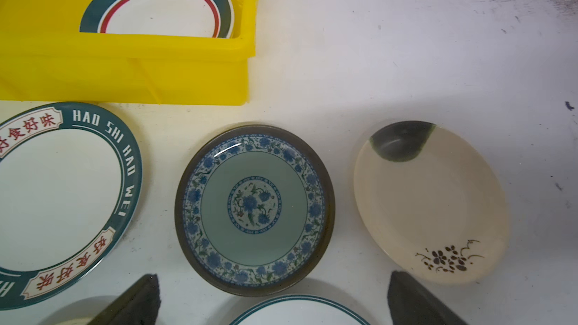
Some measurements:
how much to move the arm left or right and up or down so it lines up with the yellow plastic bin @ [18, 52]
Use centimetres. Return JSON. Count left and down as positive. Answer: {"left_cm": 20.6, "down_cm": -6.9}
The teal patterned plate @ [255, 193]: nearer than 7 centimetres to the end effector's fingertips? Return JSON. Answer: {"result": false}
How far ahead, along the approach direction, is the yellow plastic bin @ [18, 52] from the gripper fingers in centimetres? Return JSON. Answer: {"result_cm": 14.7}
